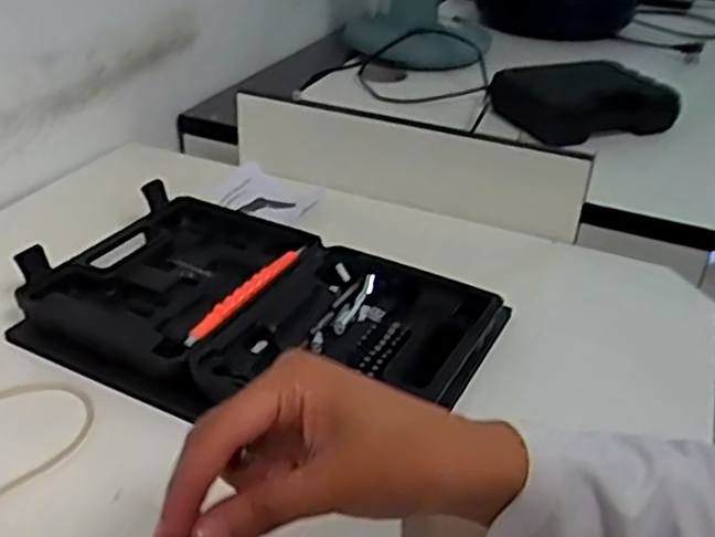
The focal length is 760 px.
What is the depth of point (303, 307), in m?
0.60
